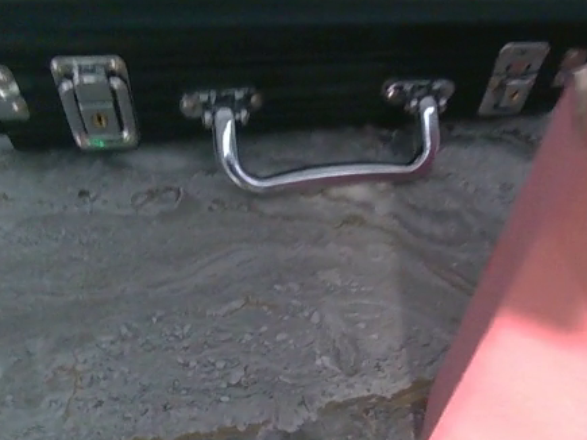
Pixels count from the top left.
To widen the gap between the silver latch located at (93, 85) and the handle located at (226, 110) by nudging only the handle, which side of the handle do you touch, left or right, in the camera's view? Left
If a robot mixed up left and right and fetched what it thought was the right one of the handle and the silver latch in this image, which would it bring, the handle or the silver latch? The silver latch
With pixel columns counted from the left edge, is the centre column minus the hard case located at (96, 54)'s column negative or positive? Positive
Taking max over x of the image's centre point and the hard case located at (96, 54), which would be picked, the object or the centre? The centre
